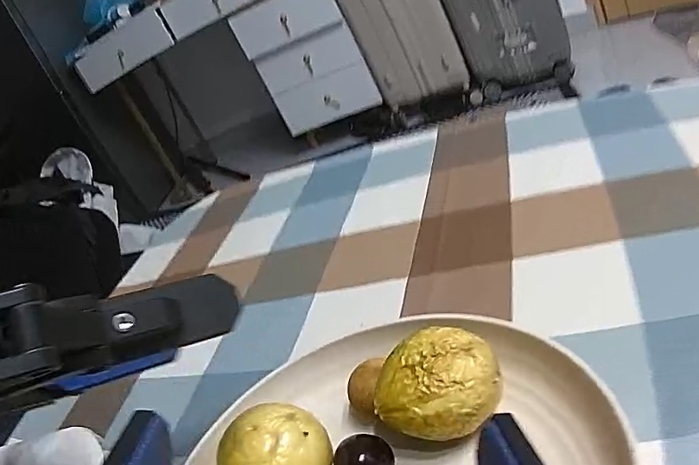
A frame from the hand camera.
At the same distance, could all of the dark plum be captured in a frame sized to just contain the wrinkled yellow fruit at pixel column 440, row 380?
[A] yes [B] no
A
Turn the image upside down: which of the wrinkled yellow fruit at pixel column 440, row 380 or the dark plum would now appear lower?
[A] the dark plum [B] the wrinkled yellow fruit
B
